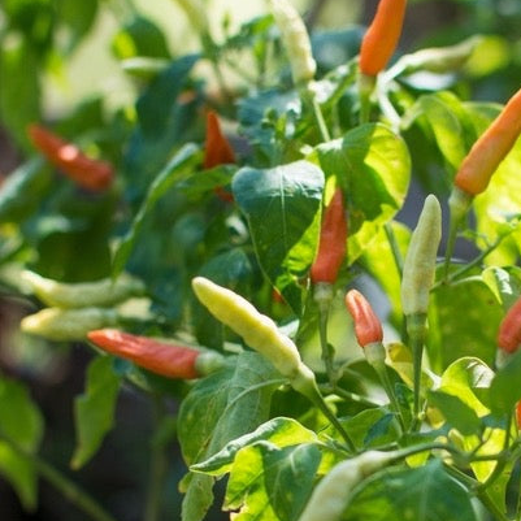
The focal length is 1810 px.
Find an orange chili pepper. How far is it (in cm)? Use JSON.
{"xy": [151, 354], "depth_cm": 51.2}
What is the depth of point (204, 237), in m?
0.565
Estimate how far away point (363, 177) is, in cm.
50.2
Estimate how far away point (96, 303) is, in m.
0.576
